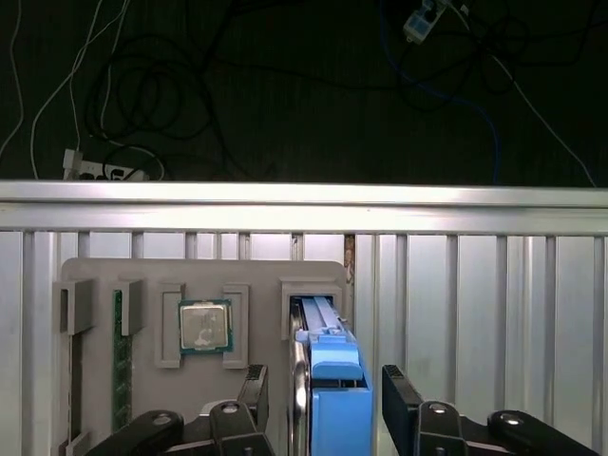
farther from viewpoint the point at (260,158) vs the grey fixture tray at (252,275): point at (260,158)
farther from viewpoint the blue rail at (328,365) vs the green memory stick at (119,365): green memory stick
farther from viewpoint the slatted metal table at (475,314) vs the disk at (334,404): slatted metal table
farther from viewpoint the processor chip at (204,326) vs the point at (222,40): point at (222,40)
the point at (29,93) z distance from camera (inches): 42.6
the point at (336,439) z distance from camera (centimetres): 12.5
